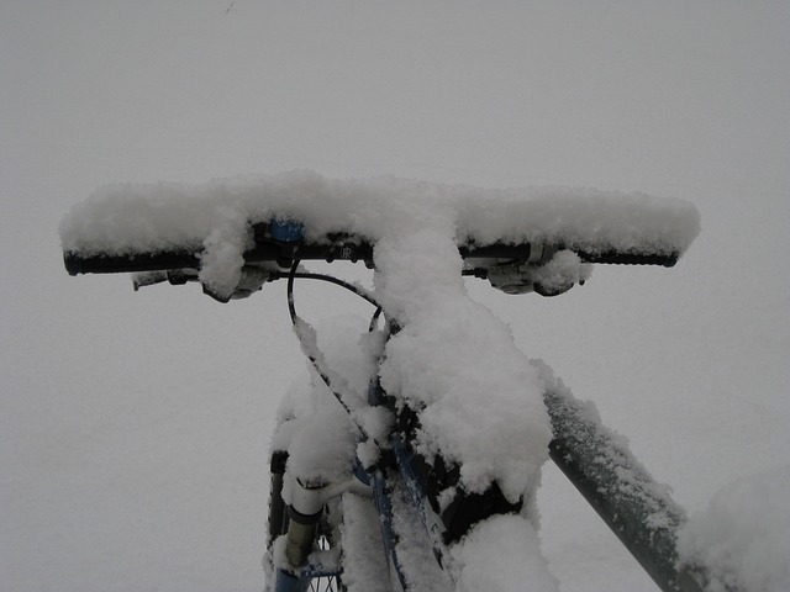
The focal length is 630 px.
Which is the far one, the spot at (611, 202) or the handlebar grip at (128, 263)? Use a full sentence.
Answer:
Of the spot at (611, 202) and the handlebar grip at (128, 263), the more distant from the viewpoint is the spot at (611, 202).
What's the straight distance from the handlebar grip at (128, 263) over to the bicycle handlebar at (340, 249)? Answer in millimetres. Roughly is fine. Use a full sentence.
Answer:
The handlebar grip at (128, 263) and the bicycle handlebar at (340, 249) are 197 millimetres apart.
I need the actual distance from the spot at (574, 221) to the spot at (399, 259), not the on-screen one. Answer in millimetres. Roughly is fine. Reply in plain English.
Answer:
Straight-line distance, the spot at (574, 221) to the spot at (399, 259): 209 millimetres.
